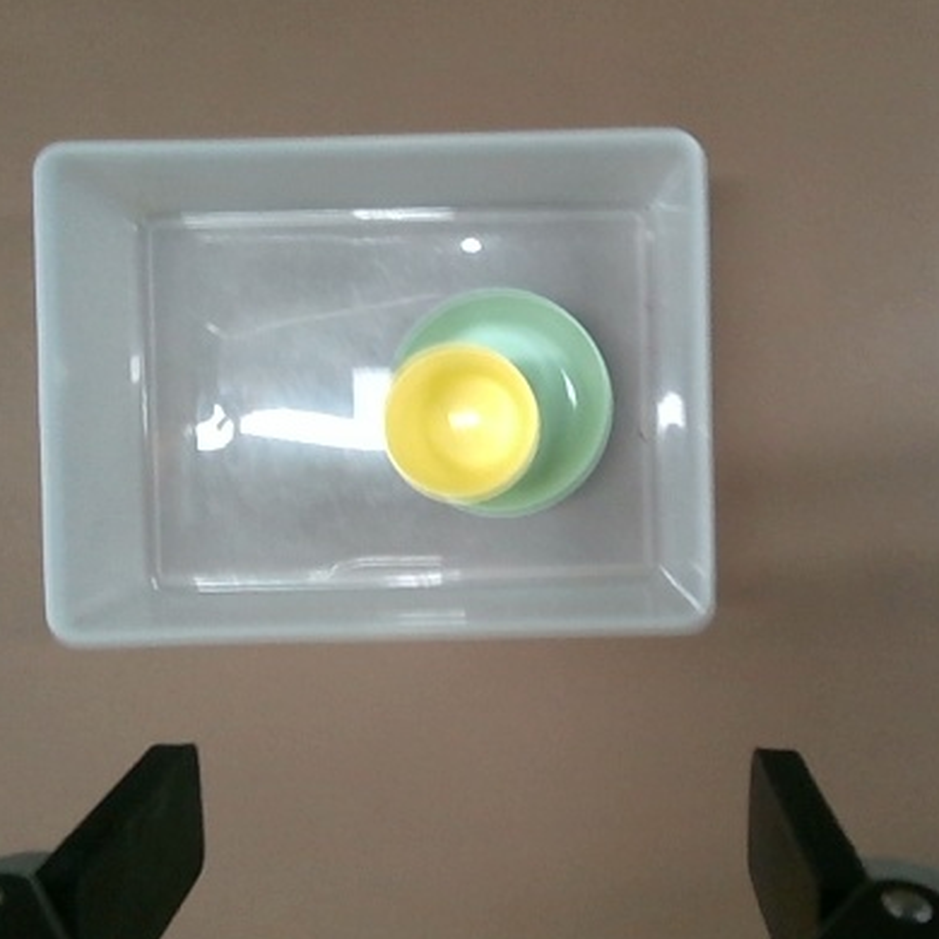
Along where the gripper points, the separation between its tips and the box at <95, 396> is 33 cm.
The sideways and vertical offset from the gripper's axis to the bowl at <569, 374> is 3 cm to the right and 7 cm up.
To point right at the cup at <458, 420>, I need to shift 3 cm to the left and 5 cm up.
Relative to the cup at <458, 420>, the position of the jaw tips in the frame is lower.
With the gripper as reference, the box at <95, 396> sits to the left.
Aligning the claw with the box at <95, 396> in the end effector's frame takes 22 cm to the left and 6 cm up.
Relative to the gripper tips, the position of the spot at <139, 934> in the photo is lower.
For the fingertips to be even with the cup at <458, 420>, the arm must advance 31 cm.
